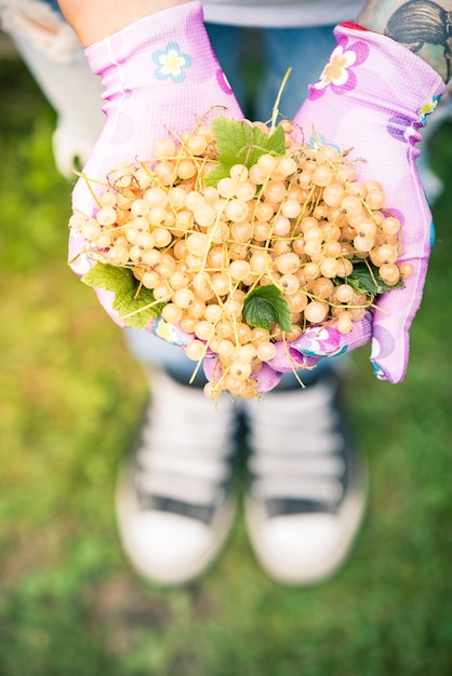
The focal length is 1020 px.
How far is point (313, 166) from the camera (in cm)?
53.7
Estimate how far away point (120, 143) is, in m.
0.587
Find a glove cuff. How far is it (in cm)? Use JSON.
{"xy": [380, 72], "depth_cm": 58.2}
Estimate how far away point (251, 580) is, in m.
0.873
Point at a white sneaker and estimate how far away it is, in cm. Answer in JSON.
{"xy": [178, 485], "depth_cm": 88.1}
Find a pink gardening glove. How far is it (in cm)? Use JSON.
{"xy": [385, 137], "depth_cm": 58.7}
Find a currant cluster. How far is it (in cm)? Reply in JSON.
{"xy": [244, 243], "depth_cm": 52.6}
